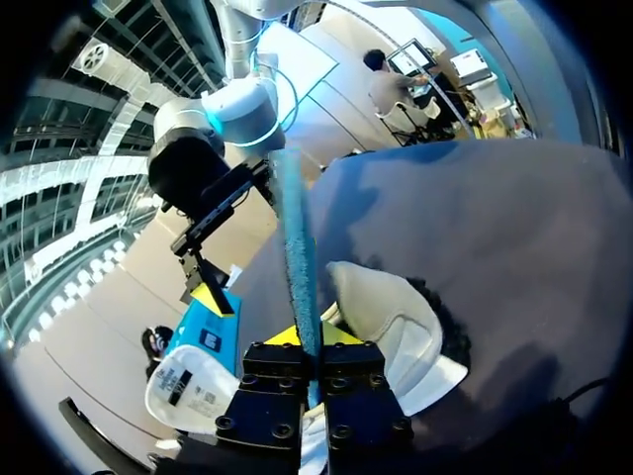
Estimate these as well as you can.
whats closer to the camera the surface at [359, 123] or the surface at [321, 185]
the surface at [321, 185]
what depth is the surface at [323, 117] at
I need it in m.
1.82 m
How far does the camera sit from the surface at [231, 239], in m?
2.38 m
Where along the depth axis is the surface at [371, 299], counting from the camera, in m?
0.10 m
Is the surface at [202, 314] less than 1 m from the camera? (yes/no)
yes
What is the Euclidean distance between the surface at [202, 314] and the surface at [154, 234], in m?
2.39 m
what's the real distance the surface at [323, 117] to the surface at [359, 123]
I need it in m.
0.36 m
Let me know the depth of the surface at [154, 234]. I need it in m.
2.08 m
